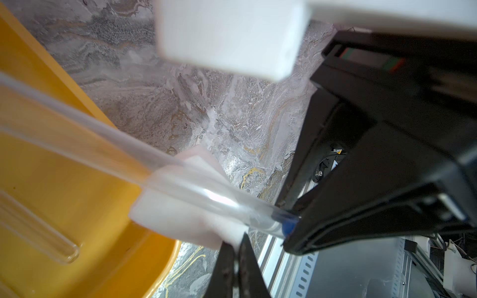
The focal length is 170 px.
> Is the cap at (287, 227) on the left or right of the gripper as seen in the photo?
right
